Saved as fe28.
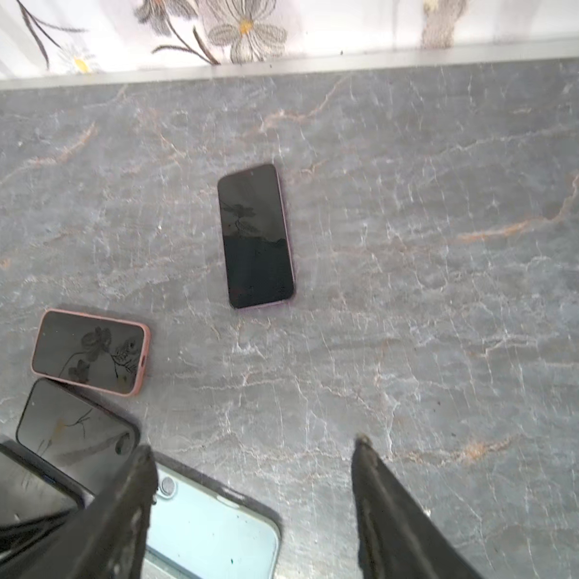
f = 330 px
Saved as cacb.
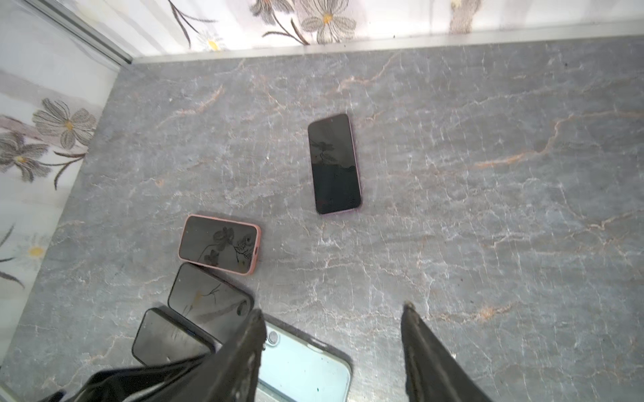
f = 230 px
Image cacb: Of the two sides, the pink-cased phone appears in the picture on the left.
